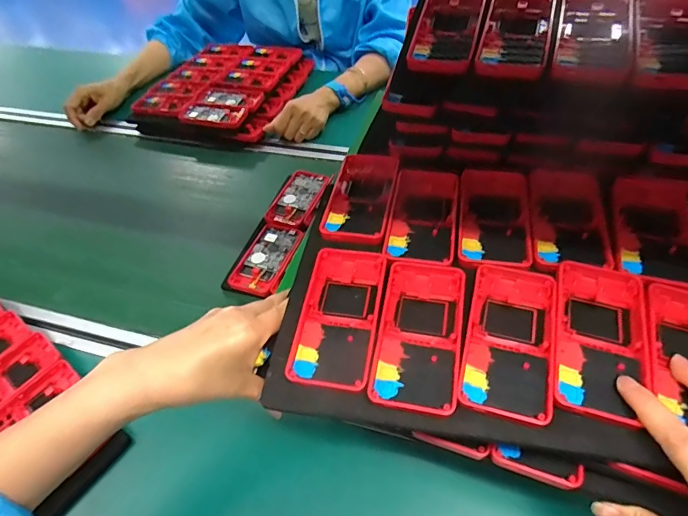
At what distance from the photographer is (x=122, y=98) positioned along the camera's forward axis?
100.5 cm

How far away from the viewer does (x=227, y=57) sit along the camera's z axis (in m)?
1.06

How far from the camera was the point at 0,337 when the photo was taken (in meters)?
0.57

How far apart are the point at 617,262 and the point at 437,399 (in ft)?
0.66

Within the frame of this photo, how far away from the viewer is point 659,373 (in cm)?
29.9

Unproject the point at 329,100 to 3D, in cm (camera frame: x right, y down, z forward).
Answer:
(-3.0, -32.4, 87.9)

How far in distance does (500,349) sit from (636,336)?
0.330 feet

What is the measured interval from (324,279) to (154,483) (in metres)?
0.33

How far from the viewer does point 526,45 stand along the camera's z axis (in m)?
0.41

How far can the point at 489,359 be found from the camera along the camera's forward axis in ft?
1.04

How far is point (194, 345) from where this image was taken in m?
0.33

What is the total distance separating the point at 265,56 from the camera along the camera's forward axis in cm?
104.5

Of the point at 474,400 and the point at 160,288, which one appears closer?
the point at 474,400

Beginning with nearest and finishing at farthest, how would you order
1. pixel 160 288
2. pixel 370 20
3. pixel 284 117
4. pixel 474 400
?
pixel 474 400 → pixel 284 117 → pixel 370 20 → pixel 160 288

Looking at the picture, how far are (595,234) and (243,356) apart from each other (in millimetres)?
324

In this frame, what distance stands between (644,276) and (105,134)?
1006 mm

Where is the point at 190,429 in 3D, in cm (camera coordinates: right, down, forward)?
(-18.4, 20.6, 51.3)

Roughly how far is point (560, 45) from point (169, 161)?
842 mm

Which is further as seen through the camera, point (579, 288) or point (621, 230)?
point (621, 230)

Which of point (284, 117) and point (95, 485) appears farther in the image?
point (284, 117)

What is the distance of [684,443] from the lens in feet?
0.84

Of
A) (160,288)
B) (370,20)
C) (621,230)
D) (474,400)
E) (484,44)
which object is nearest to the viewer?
(474,400)

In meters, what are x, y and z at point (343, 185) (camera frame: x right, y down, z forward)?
(-0.001, -0.079, 0.469)
